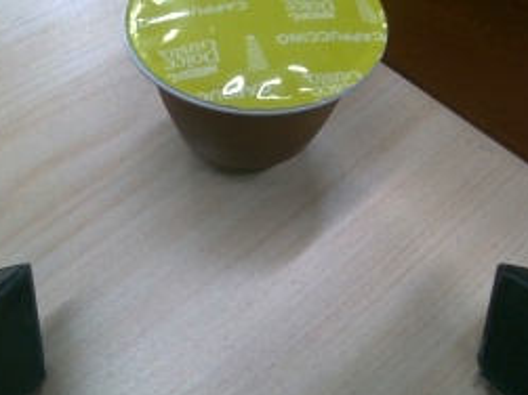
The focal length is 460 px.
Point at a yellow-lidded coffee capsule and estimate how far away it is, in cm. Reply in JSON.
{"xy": [251, 57], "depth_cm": 8.9}
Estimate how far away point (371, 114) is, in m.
0.132
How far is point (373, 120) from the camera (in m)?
0.131
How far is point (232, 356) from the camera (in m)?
0.102
